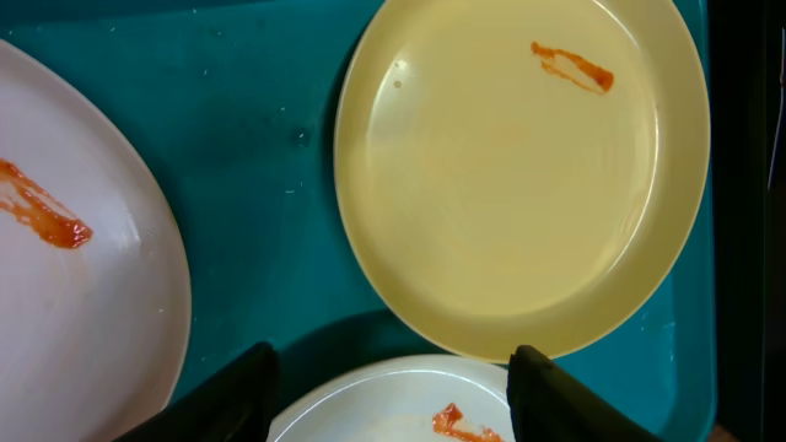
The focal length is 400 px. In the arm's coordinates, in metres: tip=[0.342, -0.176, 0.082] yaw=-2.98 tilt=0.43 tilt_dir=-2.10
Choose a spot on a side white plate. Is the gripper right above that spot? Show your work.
Side white plate: at (86, 270)
Spot straight below the gripper: (338, 273)
Offset right in the image ≈ -0.093 m
Offset up in the image ≈ 0.009 m
Image right, in the arm's axes = (cos(yaw), sin(yaw)) = (cos(-2.98), sin(-2.98)) = (-0.987, -0.161)
Image up, in the arm's axes = (-sin(yaw), cos(yaw)) = (0.161, -0.987)
Move = offset right × image right + offset up × image up = -0.093 × (-0.987, -0.161) + 0.009 × (0.161, -0.987) = (0.093, 0.006) m
New position = tip + move = (0.342, -0.176) + (0.093, 0.006) = (0.435, -0.170) m
Distance to move = √(0.093² + 0.006²) = 0.093 m
Lined up (within 0.02 m)? 0.093 ≥ 0.02, so no
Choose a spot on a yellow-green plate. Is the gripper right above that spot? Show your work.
Yellow-green plate: at (516, 184)
Spot straight below the gripper: (338, 273)
Offset right in the image ≈ 0.087 m
Offset up in the image ≈ 0.039 m
Image right, in the arm's axes = (cos(yaw), sin(yaw)) = (cos(-2.98), sin(-2.98)) = (-0.987, -0.161)
Image up, in the arm's axes = (-sin(yaw), cos(yaw)) = (0.161, -0.987)
Move = offset right × image right + offset up × image up = 0.087 × (-0.987, -0.161) + 0.039 × (0.161, -0.987) = (-0.080, -0.052) m
New position = tip + move = (0.342, -0.176) + (-0.080, -0.052) = (0.262, -0.228) m
Distance to move = √((-0.080)² + (-0.052)²) = 0.095 m
Lined up (within 0.02 m)? 0.095 ≥ 0.02, so no
